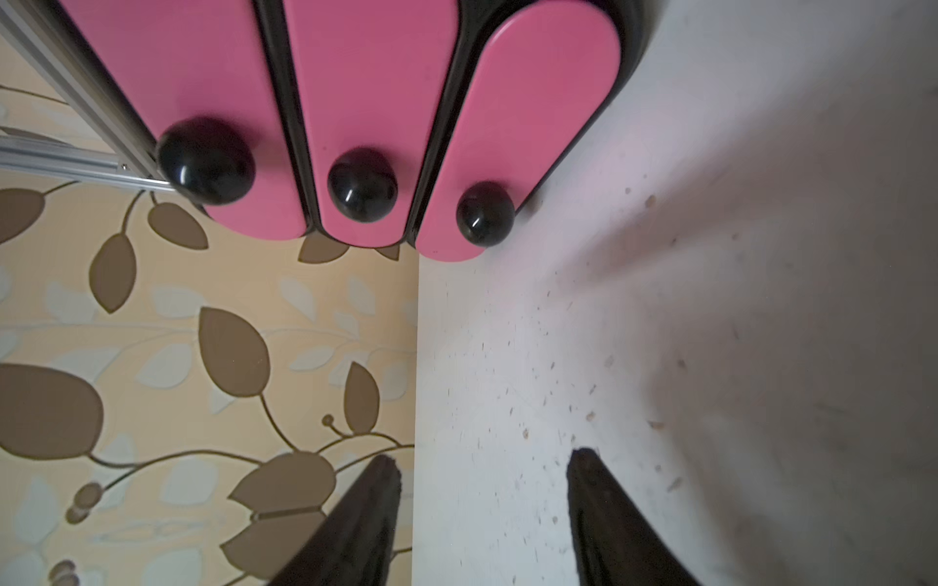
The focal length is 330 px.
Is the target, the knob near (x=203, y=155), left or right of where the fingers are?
Left, I think.
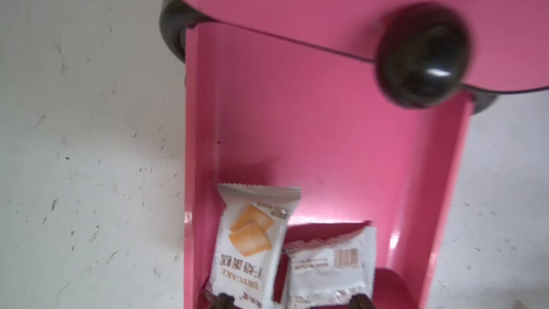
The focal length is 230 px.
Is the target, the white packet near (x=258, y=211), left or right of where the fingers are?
Left, I think.
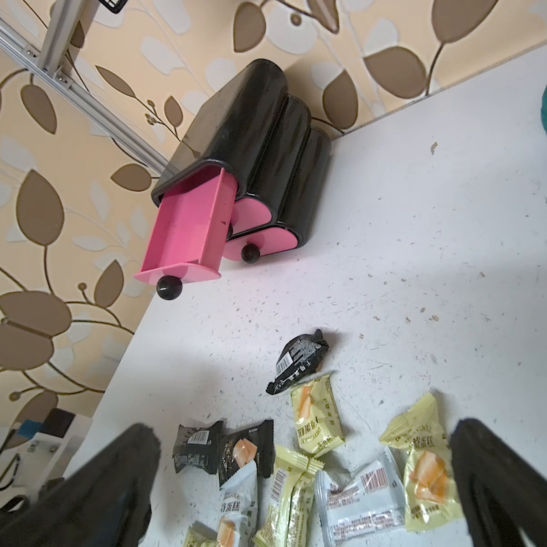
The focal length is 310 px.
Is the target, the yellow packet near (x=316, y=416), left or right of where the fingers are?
Right, I think.
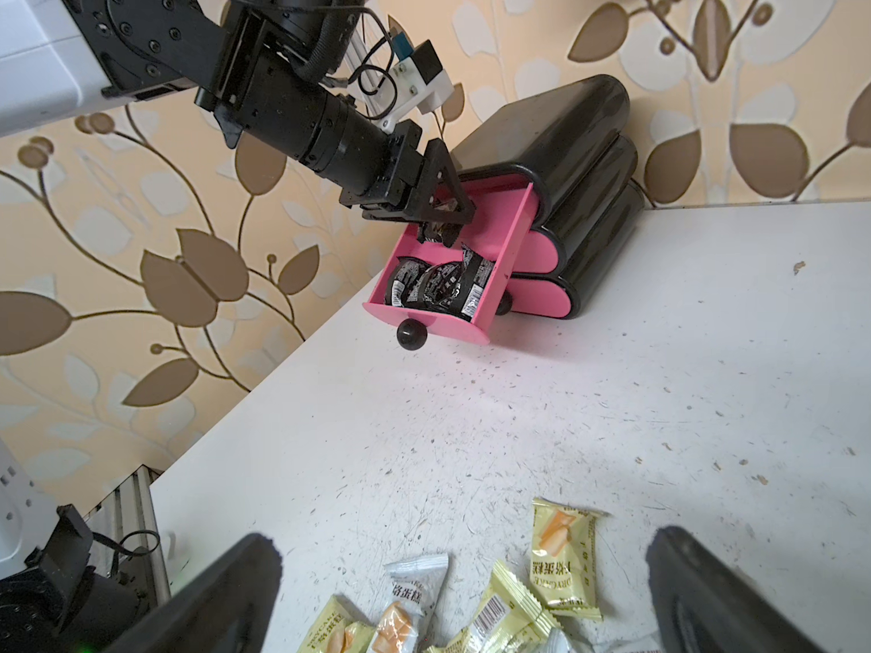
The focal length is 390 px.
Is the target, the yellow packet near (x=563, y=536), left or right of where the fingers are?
Right, I think.
